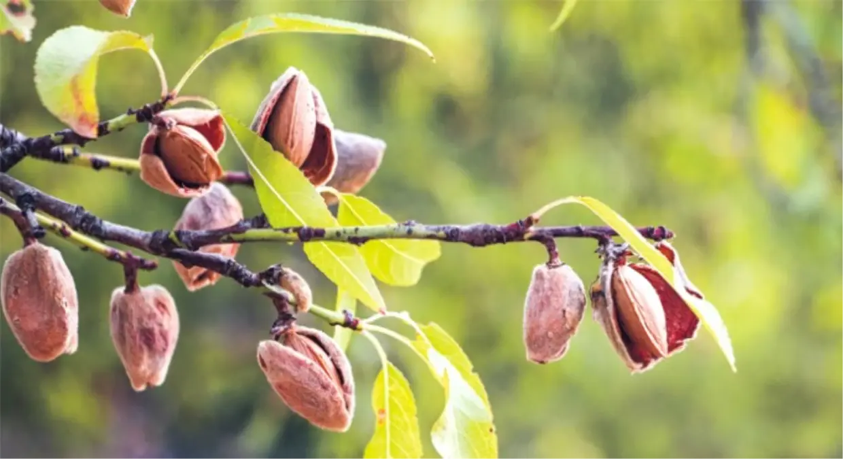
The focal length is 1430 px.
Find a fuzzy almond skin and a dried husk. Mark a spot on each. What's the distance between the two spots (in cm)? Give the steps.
Fuzzy almond skin: pixel (208, 218), depth ≈ 48.9 cm
Dried husk: pixel (298, 126), depth ≈ 44.6 cm
Offset in the image plane ≈ 4.5 cm
Depth offset = 48.9 - 44.6 = 4.3 cm
Total distance = √(offset in the image plane² + depth offset²) = √(4.5² + 4.3²) = 6.2 cm
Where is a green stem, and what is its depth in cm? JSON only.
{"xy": [91, 243], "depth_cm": 46.8}
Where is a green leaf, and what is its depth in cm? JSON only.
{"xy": [294, 25], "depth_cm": 45.8}
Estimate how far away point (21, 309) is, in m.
0.46
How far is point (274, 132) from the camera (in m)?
0.45
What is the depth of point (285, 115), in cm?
44.6
